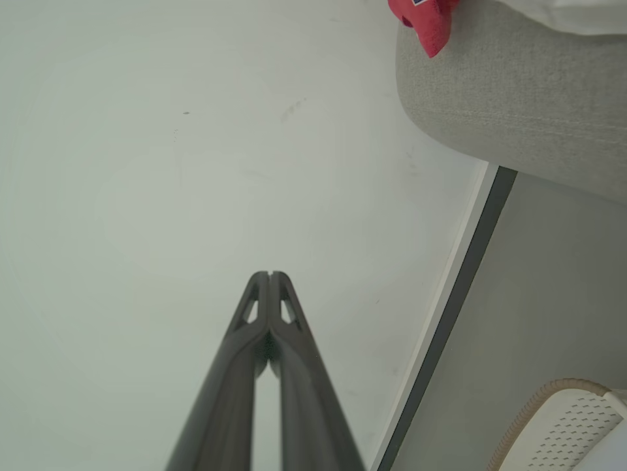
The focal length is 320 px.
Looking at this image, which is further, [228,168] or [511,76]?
[228,168]

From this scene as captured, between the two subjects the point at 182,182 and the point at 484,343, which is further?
the point at 484,343

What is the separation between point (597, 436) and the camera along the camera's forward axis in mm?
389

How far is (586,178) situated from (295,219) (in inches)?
16.79

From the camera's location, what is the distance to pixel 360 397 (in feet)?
2.570

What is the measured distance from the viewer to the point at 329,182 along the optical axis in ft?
1.901

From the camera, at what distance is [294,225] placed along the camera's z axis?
59.6cm

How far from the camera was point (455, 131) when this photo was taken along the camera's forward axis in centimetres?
32.4

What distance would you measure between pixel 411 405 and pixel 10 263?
0.960 metres

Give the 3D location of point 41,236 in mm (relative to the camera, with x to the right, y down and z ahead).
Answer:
(-498, -1, 516)

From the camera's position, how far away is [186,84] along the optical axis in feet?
1.587

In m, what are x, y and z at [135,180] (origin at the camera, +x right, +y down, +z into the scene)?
(-0.306, -0.096, 0.516)

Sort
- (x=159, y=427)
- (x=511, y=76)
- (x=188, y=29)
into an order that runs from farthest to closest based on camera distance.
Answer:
(x=159, y=427)
(x=188, y=29)
(x=511, y=76)

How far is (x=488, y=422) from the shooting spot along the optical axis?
0.625 meters

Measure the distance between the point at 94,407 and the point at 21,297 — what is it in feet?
1.073

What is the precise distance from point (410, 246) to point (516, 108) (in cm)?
43.7

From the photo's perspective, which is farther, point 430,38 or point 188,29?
point 188,29

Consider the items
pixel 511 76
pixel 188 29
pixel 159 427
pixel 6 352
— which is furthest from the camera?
pixel 159 427

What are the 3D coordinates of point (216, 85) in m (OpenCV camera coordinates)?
(-0.152, -0.233, 0.493)

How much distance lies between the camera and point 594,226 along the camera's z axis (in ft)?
1.649

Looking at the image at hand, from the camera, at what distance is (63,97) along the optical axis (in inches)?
17.88

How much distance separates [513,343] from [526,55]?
555 millimetres

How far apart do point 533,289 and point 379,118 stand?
398mm
